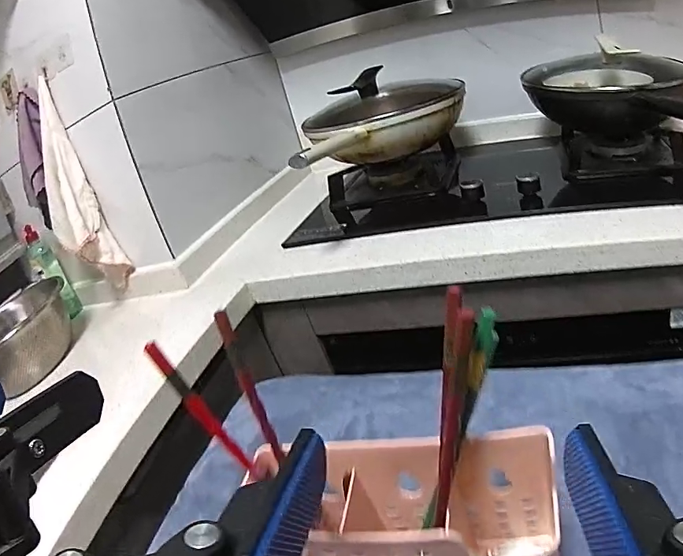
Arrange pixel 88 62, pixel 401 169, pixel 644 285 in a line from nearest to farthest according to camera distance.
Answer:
1. pixel 644 285
2. pixel 88 62
3. pixel 401 169

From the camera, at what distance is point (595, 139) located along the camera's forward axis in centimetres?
76.5

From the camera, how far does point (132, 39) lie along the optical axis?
2.418ft

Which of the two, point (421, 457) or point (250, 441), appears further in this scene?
point (250, 441)

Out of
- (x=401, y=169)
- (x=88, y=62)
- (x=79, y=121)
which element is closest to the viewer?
(x=88, y=62)

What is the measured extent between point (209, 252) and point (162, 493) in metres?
0.463

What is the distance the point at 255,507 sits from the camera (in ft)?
0.292

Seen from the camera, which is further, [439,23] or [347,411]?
[439,23]

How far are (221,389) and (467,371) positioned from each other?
560 mm

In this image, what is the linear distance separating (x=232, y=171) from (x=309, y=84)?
1.163 ft

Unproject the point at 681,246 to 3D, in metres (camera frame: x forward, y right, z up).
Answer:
(0.515, 0.430, 0.049)

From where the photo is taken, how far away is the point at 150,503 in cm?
54.2

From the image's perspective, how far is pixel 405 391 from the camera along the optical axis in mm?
520

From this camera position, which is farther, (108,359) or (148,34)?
(148,34)

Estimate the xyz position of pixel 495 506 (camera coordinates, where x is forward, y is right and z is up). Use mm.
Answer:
(282, 96, -149)

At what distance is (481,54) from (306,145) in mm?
515

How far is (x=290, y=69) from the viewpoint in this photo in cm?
118.7

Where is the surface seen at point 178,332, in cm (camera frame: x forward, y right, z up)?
(71.1, -25.0, -7.7)

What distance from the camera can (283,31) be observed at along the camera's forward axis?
3.469 feet

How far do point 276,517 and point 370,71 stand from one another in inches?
35.39

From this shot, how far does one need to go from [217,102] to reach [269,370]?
1.829 ft

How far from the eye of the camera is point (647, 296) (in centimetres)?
57.9

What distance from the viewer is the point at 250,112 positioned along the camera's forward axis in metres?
1.075
